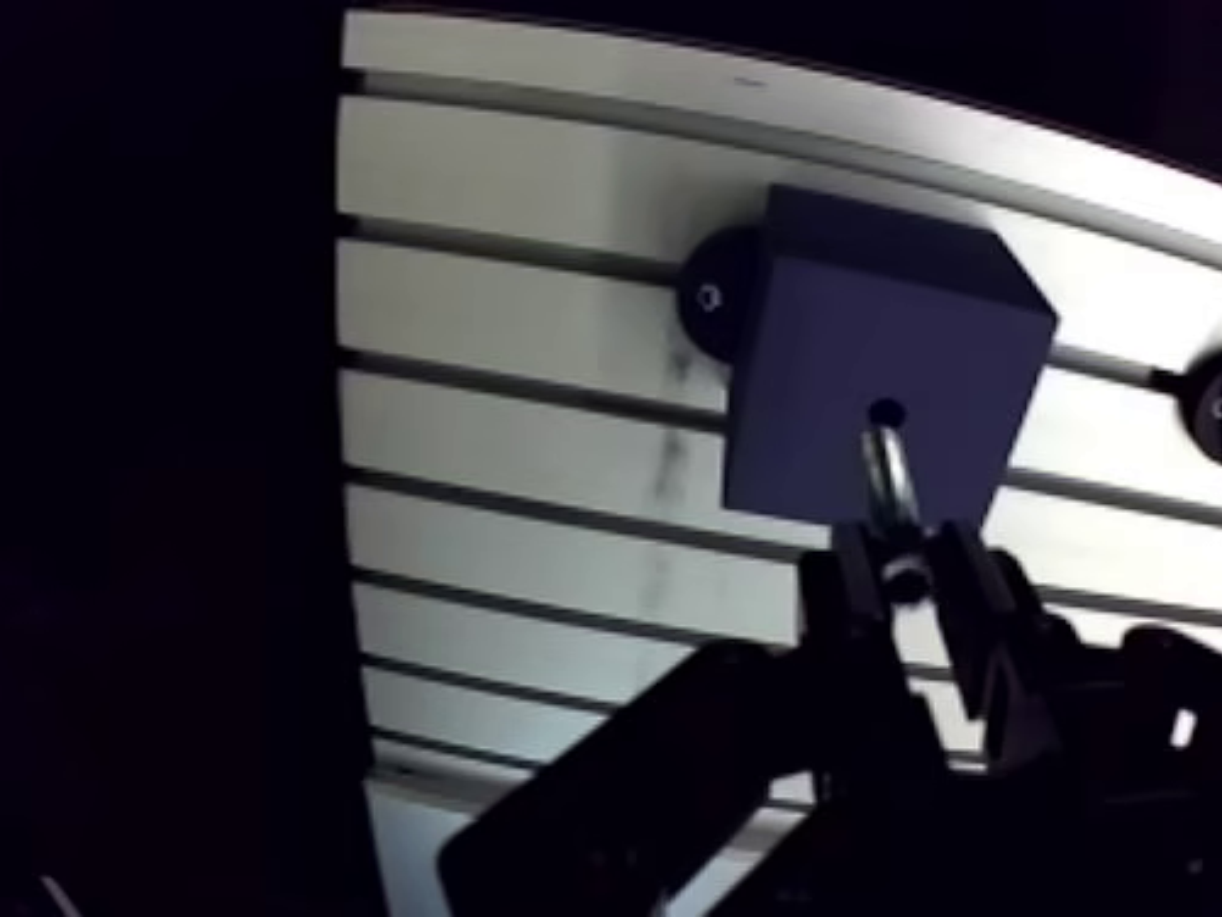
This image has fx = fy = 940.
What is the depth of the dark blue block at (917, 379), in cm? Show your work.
Real size ≈ 7.6 cm
Edge pixels: (744, 344), (1028, 402)
Apparent size = sqrt((1028 - 744)^2 + (402 - 344)^2) = 290 px
Distance = focal length * real size / apparent size = 940 * 7.6 / 290 = 24.6 cm
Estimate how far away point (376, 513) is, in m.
0.351
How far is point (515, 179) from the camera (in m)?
0.280
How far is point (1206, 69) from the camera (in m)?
0.253
